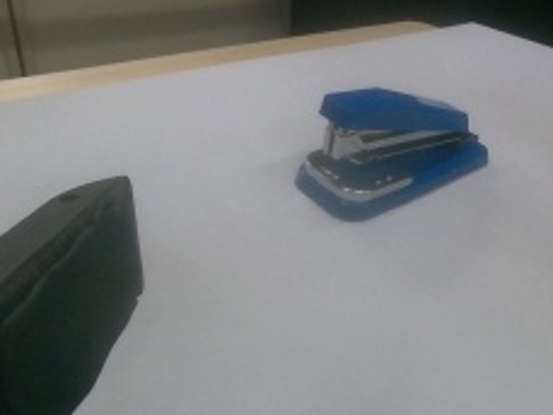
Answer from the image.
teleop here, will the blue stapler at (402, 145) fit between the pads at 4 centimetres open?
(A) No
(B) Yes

A

